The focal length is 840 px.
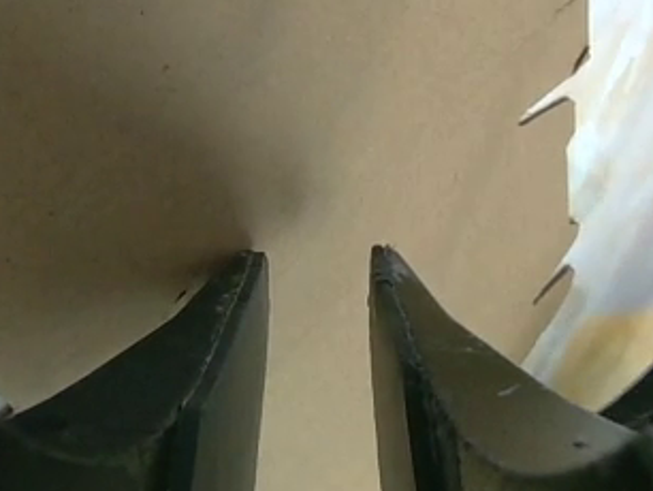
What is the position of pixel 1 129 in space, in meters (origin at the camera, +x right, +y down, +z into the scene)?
(-0.042, -0.015, 0.105)

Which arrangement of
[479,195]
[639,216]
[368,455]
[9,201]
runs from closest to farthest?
1. [9,201]
2. [479,195]
3. [368,455]
4. [639,216]

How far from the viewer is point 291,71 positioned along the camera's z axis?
13.7 centimetres

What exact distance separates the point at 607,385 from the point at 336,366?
8.97 inches

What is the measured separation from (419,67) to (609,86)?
9.0cm

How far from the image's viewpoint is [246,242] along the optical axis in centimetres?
15.1

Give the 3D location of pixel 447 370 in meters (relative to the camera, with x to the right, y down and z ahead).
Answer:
(0.013, 0.013, 0.092)

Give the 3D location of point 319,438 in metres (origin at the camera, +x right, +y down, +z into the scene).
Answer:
(-0.002, 0.047, 0.210)

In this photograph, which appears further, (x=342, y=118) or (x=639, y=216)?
(x=639, y=216)

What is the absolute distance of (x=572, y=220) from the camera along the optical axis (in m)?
0.258

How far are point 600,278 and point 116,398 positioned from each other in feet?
0.824

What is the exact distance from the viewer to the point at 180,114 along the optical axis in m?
0.125

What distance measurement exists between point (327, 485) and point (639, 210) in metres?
0.153

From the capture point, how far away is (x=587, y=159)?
244 mm

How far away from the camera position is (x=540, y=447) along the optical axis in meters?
0.041

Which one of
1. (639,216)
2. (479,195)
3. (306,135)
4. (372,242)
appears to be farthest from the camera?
(639,216)

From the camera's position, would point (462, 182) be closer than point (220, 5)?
No

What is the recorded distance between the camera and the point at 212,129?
0.430ft

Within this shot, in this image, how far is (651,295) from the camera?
1.206ft

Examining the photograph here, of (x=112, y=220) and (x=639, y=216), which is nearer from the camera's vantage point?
(x=112, y=220)

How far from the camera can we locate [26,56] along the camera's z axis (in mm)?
102

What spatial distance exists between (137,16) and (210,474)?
0.208ft

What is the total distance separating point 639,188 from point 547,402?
0.224 metres
